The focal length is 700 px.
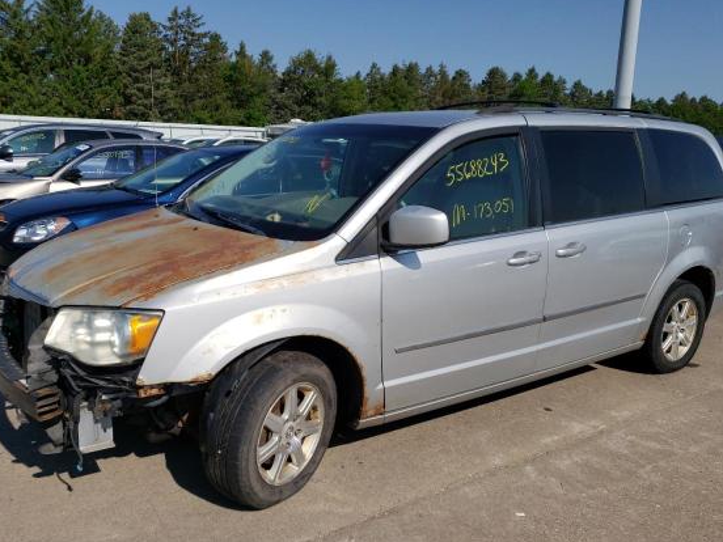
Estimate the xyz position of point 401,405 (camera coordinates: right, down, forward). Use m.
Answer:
(0.21, 0.69, 3.57)

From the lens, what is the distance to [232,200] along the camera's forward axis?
399cm

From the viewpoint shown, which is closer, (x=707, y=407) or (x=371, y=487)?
(x=371, y=487)

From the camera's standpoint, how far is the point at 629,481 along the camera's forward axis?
11.7ft

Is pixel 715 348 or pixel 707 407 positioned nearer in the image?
pixel 707 407

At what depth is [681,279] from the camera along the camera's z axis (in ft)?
16.6

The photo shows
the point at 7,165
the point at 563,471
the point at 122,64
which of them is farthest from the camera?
the point at 122,64

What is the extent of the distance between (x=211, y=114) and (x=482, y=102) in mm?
58946

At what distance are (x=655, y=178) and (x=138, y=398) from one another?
3646mm

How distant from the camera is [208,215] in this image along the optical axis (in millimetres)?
3859

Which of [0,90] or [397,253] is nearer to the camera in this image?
[397,253]

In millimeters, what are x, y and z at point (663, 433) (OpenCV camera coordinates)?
(1829, 988, 4195)

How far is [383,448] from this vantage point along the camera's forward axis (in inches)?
151

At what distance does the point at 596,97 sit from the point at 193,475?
249 ft

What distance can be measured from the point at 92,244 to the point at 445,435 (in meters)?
2.22

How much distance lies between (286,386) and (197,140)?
20587 millimetres

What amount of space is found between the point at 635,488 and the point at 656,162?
2325mm

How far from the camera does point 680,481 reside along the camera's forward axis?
360cm

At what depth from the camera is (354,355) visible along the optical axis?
3286mm

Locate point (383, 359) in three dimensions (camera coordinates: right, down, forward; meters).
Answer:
(0.11, 0.43, 3.40)

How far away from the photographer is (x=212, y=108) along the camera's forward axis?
61.6m

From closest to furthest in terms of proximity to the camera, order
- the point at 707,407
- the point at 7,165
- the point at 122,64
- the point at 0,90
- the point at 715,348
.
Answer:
1. the point at 707,407
2. the point at 715,348
3. the point at 7,165
4. the point at 0,90
5. the point at 122,64

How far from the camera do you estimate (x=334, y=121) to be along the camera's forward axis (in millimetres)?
4446
